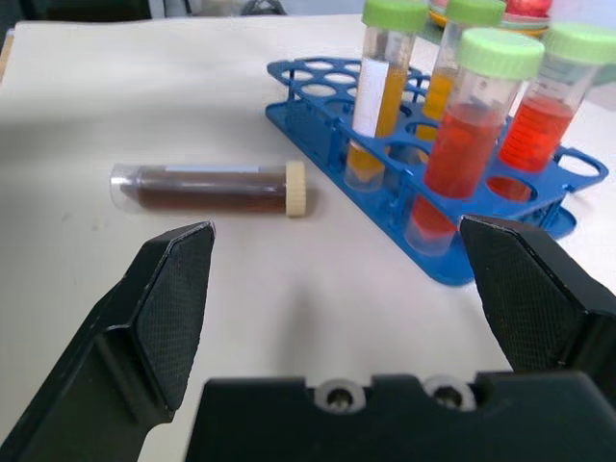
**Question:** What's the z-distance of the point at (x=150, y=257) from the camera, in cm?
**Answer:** Approximately 7.3 cm

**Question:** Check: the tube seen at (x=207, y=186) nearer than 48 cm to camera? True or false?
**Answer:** True

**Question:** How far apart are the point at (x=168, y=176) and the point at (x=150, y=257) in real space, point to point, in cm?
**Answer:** Approximately 15.5 cm

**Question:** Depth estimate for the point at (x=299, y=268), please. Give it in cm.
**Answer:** Approximately 20.8 cm

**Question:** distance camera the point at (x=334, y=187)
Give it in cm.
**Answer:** Approximately 26.8 cm

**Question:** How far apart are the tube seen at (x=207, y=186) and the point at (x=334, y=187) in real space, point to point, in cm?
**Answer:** Approximately 9.2 cm

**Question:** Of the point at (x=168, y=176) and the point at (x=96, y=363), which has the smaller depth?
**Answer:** The point at (x=96, y=363)

